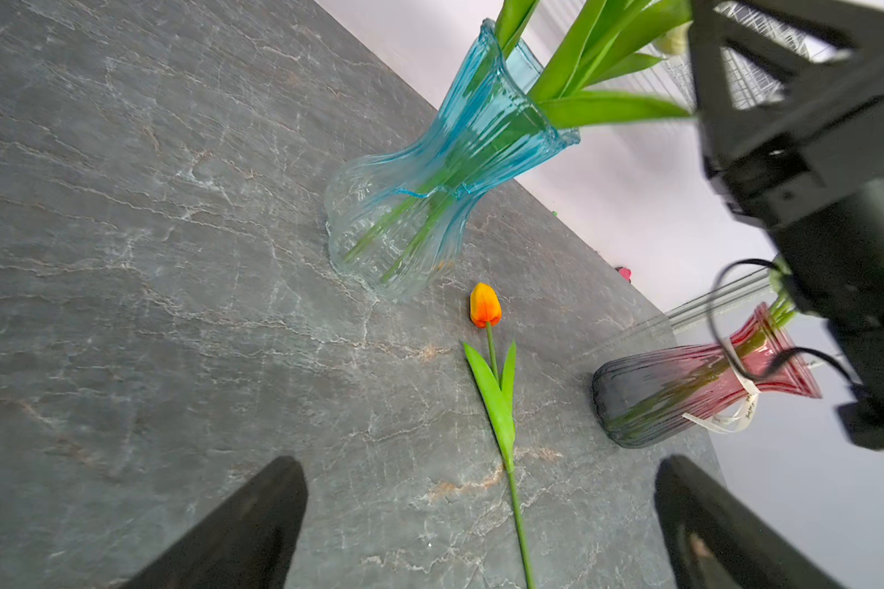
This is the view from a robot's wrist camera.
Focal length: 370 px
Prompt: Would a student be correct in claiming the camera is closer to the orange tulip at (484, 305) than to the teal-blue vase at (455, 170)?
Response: no

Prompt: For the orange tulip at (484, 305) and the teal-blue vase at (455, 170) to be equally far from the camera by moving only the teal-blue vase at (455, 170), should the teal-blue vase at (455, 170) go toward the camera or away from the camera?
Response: away from the camera

